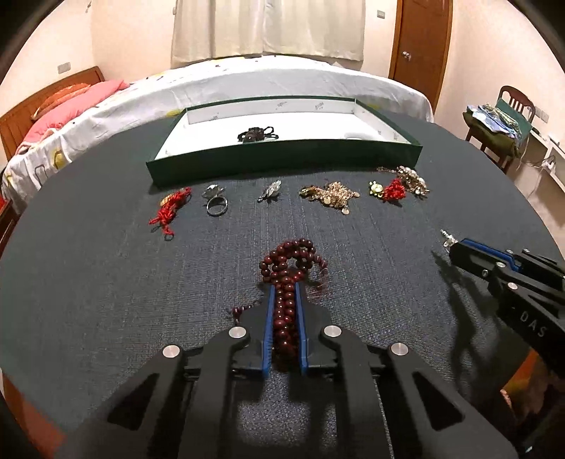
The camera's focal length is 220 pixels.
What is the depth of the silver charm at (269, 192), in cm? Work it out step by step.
Actual span ≈ 2.5 cm
Opposite edges: (259, 202), (281, 183)
Span in the image = √((281 − 259)² + (202 − 183)²) = 29 px
Distance from the camera = focal length × actual span / span in the image = 220 × 2.5 / 29 = 19.0 cm
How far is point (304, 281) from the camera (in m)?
0.139
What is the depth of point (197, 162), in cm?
19.3
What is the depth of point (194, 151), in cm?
18.3
